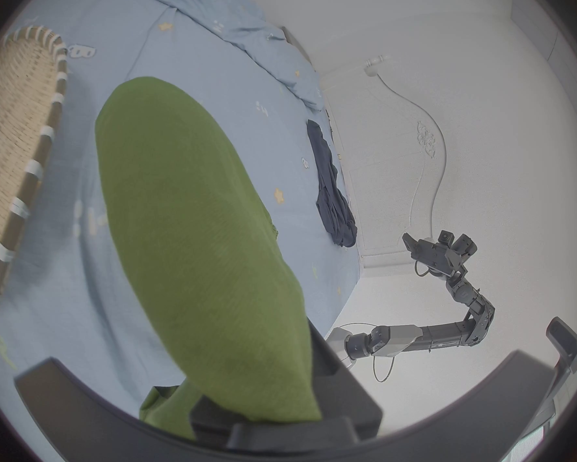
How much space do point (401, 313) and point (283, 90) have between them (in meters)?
1.312

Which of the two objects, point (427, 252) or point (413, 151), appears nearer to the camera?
point (427, 252)

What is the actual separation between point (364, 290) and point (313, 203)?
765 millimetres

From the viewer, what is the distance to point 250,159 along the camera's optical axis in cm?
31.5

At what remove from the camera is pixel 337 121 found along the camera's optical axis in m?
1.000

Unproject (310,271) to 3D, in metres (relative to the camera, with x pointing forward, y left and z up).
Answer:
(0.451, -0.059, -0.110)

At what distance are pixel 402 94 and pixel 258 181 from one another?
1160mm

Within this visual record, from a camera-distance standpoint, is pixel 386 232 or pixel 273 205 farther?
pixel 386 232

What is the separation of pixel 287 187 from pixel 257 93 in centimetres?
27.1

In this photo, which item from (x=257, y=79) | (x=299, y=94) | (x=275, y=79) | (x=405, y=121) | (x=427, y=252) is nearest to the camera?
(x=427, y=252)

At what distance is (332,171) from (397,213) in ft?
1.607

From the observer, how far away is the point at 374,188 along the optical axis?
3.038ft

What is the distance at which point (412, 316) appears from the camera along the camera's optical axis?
0.835 m

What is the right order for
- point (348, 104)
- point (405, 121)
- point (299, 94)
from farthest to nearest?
point (348, 104) > point (405, 121) > point (299, 94)

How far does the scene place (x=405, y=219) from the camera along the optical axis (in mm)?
845

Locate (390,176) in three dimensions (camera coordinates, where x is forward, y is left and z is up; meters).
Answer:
(0.866, -0.595, 0.311)

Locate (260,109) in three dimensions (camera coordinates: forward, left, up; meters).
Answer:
(0.370, 0.070, 0.313)

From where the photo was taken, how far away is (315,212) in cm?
54.4

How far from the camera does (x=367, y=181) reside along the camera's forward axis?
3.095 ft

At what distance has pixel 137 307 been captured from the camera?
0.423 feet

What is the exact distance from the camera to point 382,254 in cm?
92.9

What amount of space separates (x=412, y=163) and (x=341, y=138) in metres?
0.478

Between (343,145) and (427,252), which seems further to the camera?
(343,145)
